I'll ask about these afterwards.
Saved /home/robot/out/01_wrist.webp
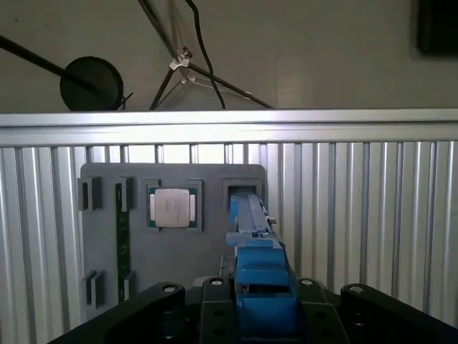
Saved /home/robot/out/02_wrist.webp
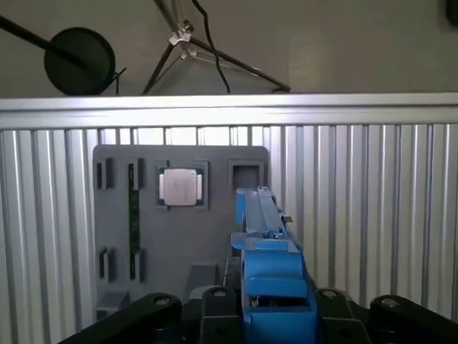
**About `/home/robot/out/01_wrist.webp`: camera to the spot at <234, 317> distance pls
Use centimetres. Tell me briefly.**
I'd estimate 9.0 centimeters.

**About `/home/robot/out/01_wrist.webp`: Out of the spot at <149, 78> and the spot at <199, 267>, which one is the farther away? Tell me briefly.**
Probably the spot at <149, 78>.

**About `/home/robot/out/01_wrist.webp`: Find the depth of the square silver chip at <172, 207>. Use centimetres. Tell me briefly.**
Maybe 30.3 centimeters.

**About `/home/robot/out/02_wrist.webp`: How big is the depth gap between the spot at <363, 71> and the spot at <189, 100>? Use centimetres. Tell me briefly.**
Depth difference is 80.8 centimeters.

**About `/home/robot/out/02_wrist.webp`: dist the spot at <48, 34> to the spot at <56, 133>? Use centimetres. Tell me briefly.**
It's about 97.8 centimeters.

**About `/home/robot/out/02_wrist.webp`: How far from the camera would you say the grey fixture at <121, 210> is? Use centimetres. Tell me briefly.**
I'd estimate 40.1 centimeters.

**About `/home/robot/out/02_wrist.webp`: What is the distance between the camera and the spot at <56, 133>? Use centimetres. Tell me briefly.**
40.8 centimeters or so.

